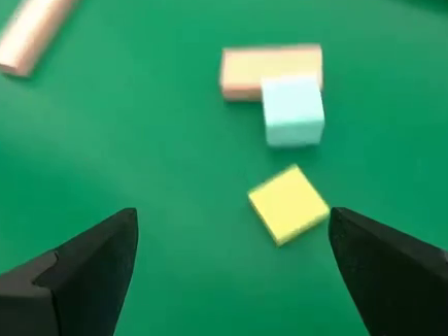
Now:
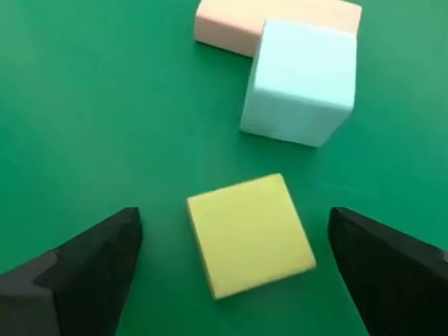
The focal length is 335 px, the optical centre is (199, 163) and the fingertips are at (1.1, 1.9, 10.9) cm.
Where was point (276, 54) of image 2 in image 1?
[273, 101]
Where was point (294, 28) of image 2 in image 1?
[278, 83]
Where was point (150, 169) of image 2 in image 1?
[220, 181]
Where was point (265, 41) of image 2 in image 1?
[264, 92]
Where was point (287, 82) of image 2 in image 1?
[284, 115]
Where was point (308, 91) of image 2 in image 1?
[297, 116]
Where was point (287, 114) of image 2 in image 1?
[292, 132]
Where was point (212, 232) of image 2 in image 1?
[267, 209]
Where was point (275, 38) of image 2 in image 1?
[270, 92]
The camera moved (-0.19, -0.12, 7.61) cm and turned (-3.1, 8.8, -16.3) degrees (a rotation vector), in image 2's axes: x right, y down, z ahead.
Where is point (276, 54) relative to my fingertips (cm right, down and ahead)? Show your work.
In image 1: (273, 101)
Lens distortion: small
Corrected for the turn = (273, 101) rotated by (3.1, -8.8, 16.3) degrees = (238, 100)
Shift in y = 100 - 54 = 46 px
Pixels from centre = 100 - 163 = -63 px
Depth = (focal length * move down - pixels from centre * move ahead) / shift = (335 * (-0.12) - (-63) * 7.61) / 46 = (-40.2 - (-479.43)) / 46 = 439.23 / 46 = 9.5 cm
Right of the camera = (x - centre x) * depth / focal length = (276 - 199) * 9.5 / 335 = 2.2 cm
Down from the camera = (y - centre y) * depth / focal length = (54 - 163) * 9.5 / 335 = -3.1 cm
Offset = (right, down, depth) - fingertips = (2.2, -3.1, 9.5) - (1.1, 1.9, 10.9) = (1.1, -5.0, -1.4) cm
Between the fingers? no
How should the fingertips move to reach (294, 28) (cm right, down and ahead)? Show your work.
In image 1: (278, 83)
Lens distortion: small
Corrected for the turn = (278, 83) rotated by (3.1, -8.8, 16.3) degrees = (248, 84)
Shift in y = 84 - 28 = 56 px
Pixels from centre = 84 - 163 = -79 px
Depth = (focal length * move down - pixels from centre * move ahead) / shift = (335 * (-0.12) - (-79) * 7.61) / 56 = (-40.2 - (-601.19)) / 56 = 560.99 / 56 = 10.0 cm
Right of the camera = (x - centre x) * depth / focal length = (294 - 199) * 10.0 / 335 = 2.8 cm
Down from the camera = (y - centre y) * depth / focal length = (28 - 163) * 10.0 / 335 = -4.0 cm
Offset = (right, down, depth) - fingertips = (2.8, -4.0, 10.0) - (1.1, 1.9, 10.9) = (1.7, -5.9, -0.9) cm
Between the fingers? no
